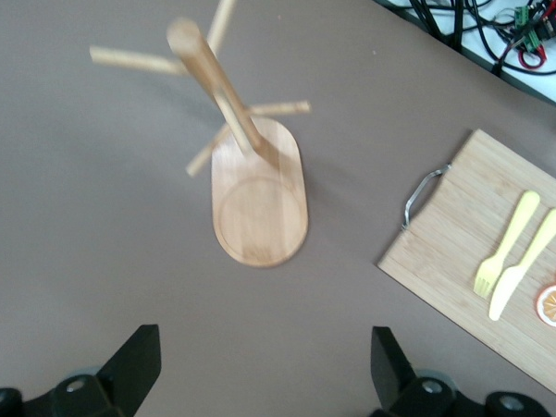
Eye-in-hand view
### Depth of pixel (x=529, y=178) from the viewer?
47.7 cm

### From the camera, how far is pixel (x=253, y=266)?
52.5 cm

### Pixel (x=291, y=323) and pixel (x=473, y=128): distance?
38.3 cm

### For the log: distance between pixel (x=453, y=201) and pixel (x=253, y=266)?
29.7 cm

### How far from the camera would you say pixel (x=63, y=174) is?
56.6 cm

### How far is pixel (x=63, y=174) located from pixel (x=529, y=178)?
68.6 cm

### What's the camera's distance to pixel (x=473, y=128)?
50.6 cm

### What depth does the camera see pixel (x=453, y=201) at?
48.6 cm

